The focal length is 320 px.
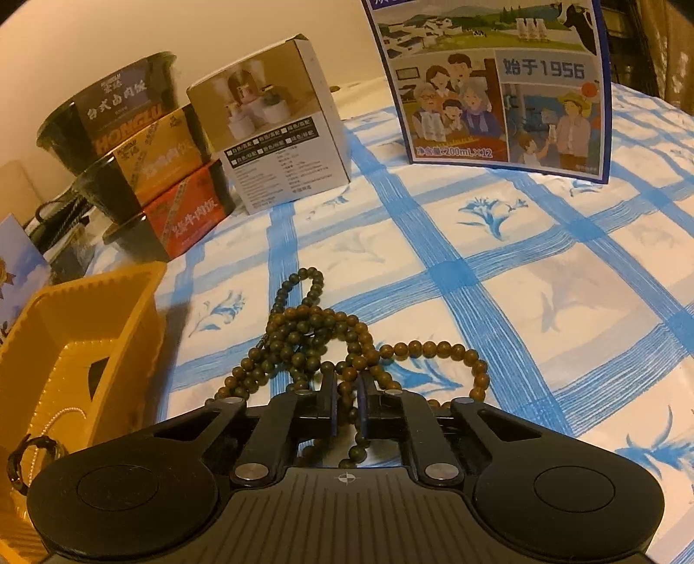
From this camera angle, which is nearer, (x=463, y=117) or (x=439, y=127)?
(x=463, y=117)

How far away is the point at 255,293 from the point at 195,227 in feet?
0.65

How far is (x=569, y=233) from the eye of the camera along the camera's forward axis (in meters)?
0.19

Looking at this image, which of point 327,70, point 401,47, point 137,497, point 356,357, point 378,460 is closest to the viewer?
point 137,497

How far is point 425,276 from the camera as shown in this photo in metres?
0.21

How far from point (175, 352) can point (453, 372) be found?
215mm

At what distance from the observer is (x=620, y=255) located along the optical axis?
0.16 meters

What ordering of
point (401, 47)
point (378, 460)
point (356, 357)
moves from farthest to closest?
point (401, 47) → point (356, 357) → point (378, 460)

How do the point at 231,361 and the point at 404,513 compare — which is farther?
the point at 231,361

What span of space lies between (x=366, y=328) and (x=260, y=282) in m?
0.12

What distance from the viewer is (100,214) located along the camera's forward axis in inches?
27.83

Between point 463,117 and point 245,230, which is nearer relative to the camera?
point 463,117

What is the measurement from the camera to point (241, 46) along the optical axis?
788 millimetres

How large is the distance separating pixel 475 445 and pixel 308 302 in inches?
6.44

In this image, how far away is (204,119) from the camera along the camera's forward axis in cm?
29.5

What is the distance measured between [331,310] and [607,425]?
0.17 metres

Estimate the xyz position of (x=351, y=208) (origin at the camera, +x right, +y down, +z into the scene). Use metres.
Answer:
(0.005, -0.088, 0.306)

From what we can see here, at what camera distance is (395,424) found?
90mm

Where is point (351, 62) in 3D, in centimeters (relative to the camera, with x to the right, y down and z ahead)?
(1.5, -81.4, 89.6)

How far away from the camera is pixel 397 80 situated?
0.28 m

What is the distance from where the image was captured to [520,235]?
0.21 m

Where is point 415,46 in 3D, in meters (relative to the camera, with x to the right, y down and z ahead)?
(0.066, -0.244, 0.236)

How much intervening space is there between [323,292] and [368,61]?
1.06 m
